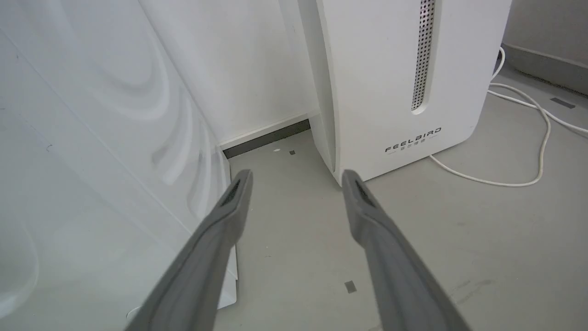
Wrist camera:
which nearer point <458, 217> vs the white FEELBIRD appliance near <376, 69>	white FEELBIRD appliance near <376, 69>
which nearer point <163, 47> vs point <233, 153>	point <163, 47>
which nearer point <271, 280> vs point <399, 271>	point <399, 271>
